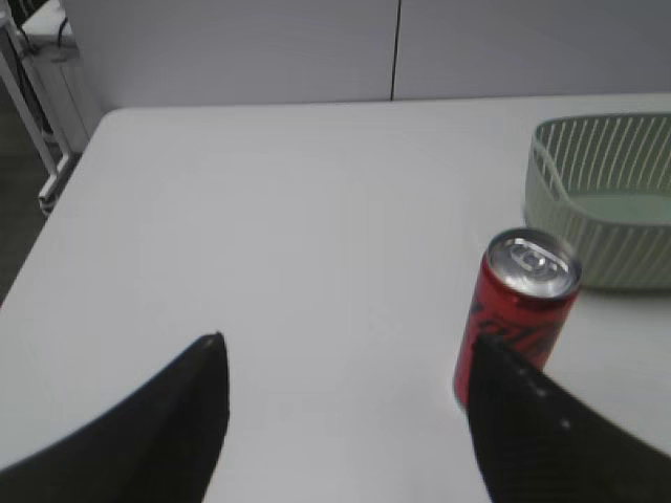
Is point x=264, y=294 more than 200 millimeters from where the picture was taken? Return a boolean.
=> True
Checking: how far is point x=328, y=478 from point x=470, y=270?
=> 238 millimeters
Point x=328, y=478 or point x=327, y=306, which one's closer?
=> Point x=328, y=478
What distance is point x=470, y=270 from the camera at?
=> 499 millimeters
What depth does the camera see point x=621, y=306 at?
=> 470 millimeters
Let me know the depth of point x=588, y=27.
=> 689 millimeters
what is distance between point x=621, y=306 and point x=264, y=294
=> 323 millimeters
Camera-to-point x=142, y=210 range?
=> 537 millimeters
